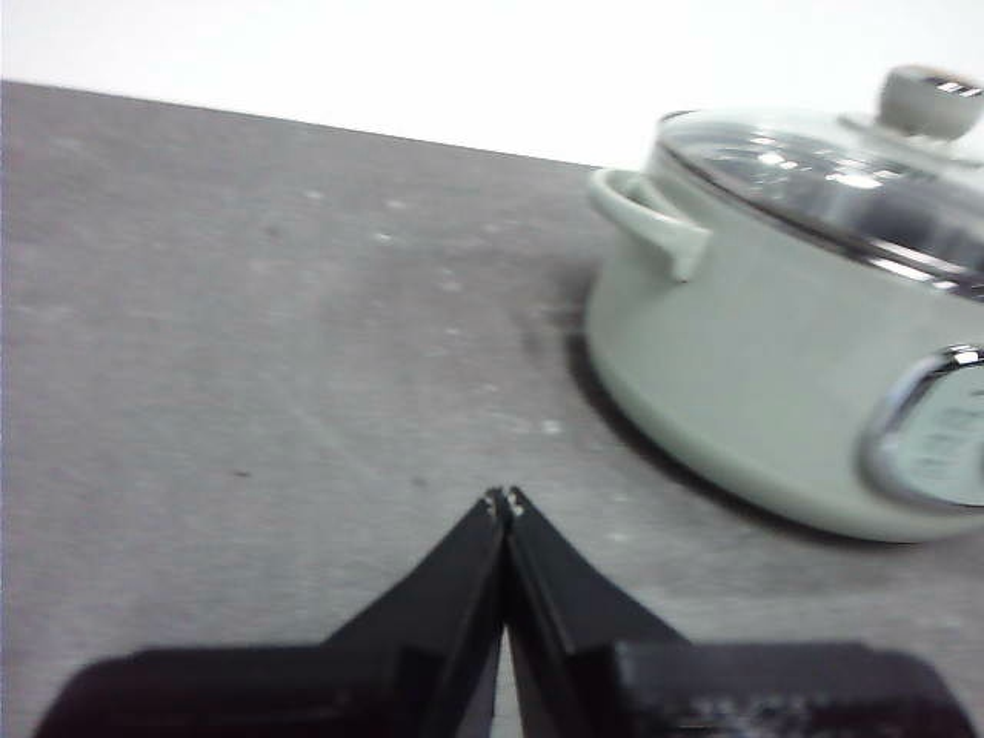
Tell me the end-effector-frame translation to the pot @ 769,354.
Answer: right by 11.0cm, down by 2.4cm, forward by 15.8cm
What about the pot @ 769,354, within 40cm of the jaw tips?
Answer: yes
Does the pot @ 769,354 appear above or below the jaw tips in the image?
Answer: above
